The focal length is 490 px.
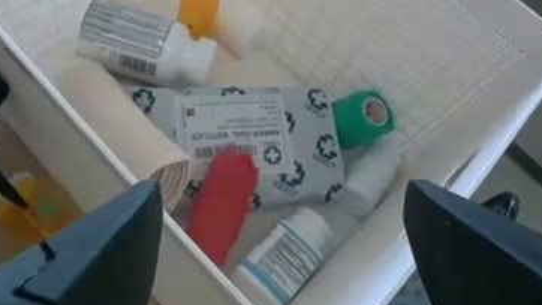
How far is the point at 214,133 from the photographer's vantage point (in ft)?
1.382

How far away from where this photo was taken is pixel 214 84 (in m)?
0.501

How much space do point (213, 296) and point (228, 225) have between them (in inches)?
6.30

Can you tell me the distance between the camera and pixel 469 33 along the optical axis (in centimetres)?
37.4

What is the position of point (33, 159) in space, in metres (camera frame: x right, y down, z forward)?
(-0.209, 0.006, 0.418)

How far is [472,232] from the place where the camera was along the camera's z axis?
0.273 feet

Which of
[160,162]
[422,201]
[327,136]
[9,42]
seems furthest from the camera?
[327,136]

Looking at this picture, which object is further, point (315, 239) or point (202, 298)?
point (315, 239)

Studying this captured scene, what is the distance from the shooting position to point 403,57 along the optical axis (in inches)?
16.79

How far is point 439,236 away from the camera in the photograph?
9.4 cm

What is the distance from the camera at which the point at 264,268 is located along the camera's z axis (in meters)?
0.395

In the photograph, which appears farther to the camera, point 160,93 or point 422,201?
point 160,93

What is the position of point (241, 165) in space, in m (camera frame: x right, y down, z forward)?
(-0.025, 0.010, 0.401)

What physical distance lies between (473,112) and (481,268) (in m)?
0.343

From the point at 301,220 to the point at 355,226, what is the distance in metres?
0.055

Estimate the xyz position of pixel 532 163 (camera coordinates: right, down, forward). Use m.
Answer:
(1.028, 0.042, 1.955)

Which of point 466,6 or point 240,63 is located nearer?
point 466,6

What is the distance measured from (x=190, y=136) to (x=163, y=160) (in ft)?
0.216

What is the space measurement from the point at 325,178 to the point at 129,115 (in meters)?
0.183

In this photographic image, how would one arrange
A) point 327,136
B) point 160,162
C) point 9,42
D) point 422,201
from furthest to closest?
point 327,136 → point 160,162 → point 9,42 → point 422,201

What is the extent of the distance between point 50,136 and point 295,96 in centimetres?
23.0

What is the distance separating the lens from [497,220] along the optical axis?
0.086 meters

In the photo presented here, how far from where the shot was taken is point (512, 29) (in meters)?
0.348
